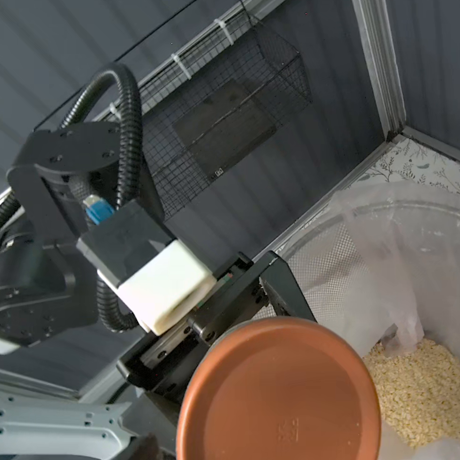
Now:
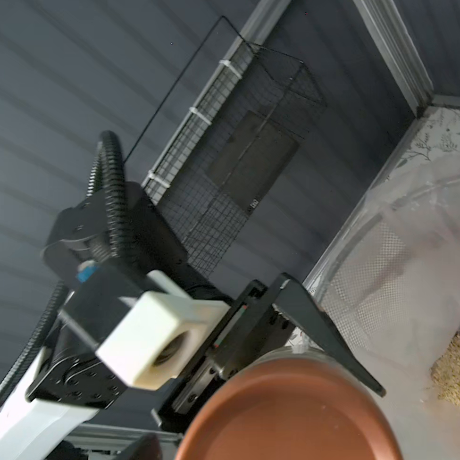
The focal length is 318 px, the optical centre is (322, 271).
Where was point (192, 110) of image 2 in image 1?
[174, 57]
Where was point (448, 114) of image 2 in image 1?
[413, 147]
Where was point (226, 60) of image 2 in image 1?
[221, 21]
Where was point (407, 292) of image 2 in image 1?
[348, 292]
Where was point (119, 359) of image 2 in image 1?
moved
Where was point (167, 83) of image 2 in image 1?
[153, 20]
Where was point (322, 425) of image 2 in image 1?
moved
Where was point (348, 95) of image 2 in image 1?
[331, 98]
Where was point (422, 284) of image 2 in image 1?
[362, 288]
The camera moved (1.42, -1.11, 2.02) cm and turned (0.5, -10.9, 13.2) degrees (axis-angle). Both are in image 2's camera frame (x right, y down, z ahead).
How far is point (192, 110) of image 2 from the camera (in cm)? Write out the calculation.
In image 1: (174, 57)
Lens distortion: small, but non-square pixels can throw off triangulation
Depth by eye ≈ 52.4 cm
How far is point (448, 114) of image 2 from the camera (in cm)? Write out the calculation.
In image 1: (413, 147)
Lens distortion: small, but non-square pixels can throw off triangulation
Depth by eye ≈ 68.9 cm
